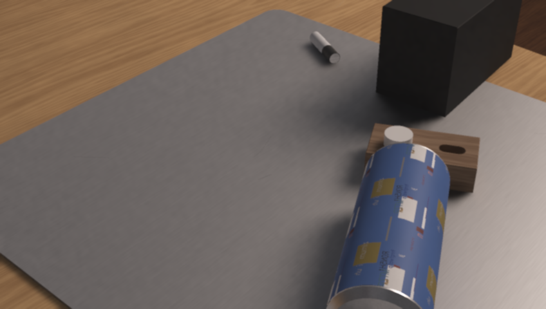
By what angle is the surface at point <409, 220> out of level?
Roughly 16 degrees.

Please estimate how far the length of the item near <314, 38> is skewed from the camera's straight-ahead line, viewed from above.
Roughly 20 degrees.

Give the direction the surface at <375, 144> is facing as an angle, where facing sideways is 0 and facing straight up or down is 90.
Roughly 90 degrees.

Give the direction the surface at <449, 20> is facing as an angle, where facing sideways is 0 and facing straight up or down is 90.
Roughly 90 degrees.

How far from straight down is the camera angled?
Roughly 55 degrees.

